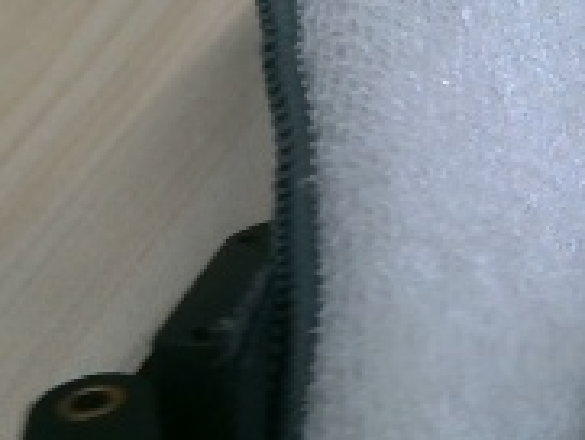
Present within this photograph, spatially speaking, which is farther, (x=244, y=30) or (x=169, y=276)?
(x=244, y=30)

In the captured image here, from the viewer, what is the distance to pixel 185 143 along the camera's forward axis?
137 millimetres

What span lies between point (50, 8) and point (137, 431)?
0.11 m

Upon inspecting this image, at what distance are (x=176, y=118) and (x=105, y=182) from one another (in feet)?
0.06

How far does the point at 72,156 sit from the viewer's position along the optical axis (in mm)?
137

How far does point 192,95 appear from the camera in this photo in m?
0.14

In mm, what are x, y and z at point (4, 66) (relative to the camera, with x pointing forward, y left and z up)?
(146, 53, 29)

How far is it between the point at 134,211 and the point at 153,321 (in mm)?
21

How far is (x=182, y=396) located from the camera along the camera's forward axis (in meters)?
0.07

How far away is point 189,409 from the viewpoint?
7.0cm

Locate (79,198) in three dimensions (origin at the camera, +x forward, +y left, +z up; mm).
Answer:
(134, 37, 4)

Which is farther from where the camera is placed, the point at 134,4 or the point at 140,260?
the point at 134,4

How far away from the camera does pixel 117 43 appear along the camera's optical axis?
5.79 inches

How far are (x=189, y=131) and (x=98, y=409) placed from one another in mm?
78

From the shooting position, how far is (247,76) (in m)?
0.14

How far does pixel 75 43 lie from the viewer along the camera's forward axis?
14.7cm
